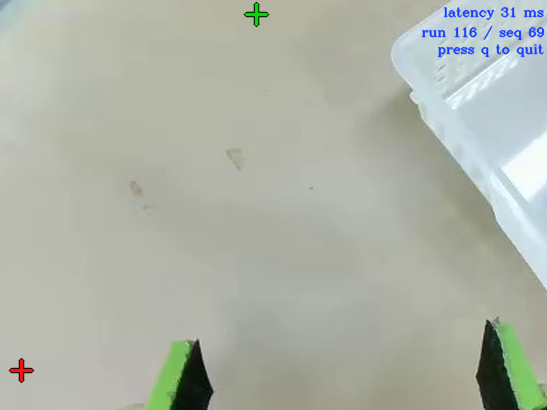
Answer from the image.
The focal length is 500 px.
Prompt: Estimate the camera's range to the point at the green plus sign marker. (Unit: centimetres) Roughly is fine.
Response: 27

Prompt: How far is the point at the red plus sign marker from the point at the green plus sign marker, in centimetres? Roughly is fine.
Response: 26

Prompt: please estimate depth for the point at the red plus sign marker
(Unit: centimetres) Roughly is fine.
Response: 28

